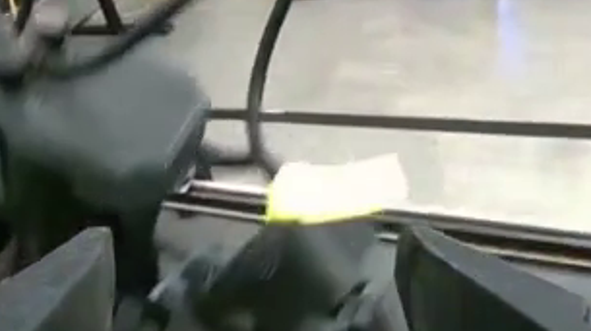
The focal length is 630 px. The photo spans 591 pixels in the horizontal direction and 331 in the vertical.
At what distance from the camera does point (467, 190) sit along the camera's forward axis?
1.958 m

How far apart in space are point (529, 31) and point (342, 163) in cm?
102.9

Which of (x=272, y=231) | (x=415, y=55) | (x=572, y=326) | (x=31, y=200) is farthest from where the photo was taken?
(x=415, y=55)

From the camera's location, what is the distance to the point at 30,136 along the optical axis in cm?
18.6

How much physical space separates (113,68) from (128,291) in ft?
0.281

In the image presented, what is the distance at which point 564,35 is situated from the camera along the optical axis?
8.334ft

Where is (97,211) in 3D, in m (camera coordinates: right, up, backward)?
(-0.065, -0.015, -0.200)

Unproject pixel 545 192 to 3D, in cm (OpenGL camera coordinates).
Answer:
(69.7, -7.5, -189.2)

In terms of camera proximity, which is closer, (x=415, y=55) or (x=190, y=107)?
(x=190, y=107)

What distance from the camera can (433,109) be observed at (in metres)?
2.336

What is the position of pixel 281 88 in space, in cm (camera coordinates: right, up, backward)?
(-6.6, 33.0, -267.9)

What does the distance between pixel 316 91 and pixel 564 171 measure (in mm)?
1009

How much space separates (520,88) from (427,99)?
31.5 centimetres

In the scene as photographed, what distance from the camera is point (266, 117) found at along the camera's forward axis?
251.0cm

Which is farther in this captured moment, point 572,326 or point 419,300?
point 419,300

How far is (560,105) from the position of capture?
7.235 feet

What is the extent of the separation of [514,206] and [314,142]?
72.9 centimetres

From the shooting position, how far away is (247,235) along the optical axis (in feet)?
2.321

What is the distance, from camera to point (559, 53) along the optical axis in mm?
2453

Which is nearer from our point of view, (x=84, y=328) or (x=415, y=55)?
(x=84, y=328)

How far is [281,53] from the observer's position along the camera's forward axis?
2941 mm

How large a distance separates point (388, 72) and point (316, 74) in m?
0.310

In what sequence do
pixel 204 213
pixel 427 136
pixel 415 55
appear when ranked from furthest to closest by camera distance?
pixel 415 55
pixel 427 136
pixel 204 213
